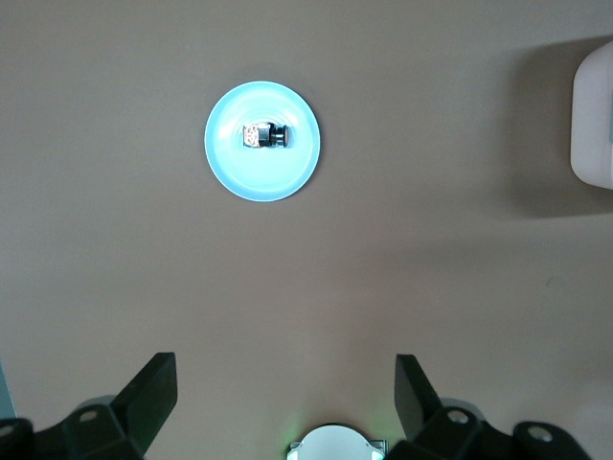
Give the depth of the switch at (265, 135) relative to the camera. 57.5 cm.
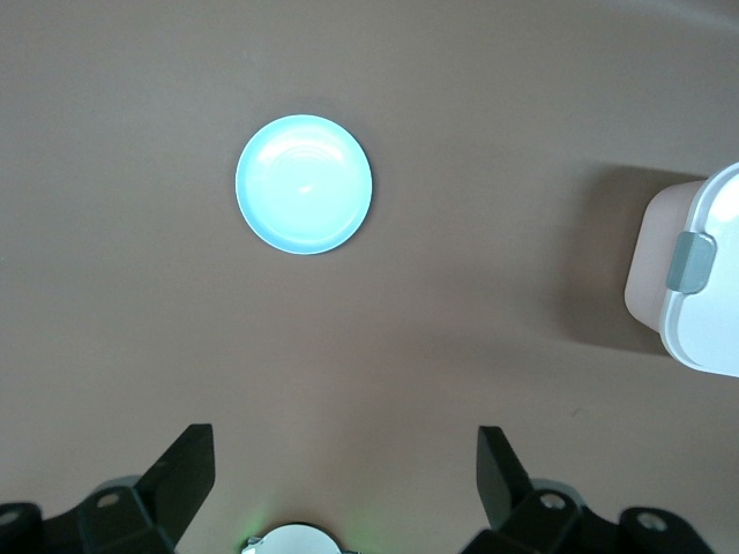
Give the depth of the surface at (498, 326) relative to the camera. 65.6 cm.
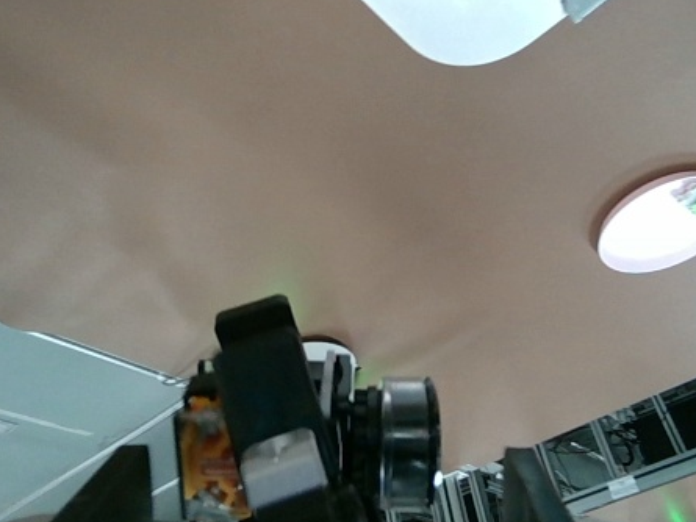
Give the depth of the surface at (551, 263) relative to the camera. 84.2 cm.
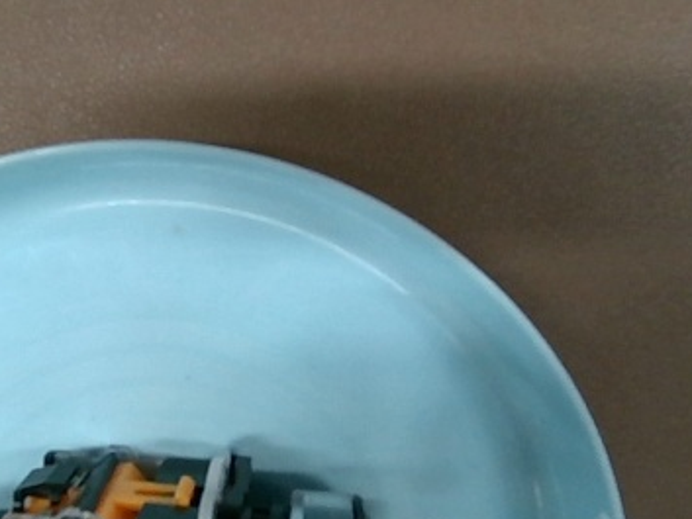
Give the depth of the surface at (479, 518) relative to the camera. 15.7 cm.
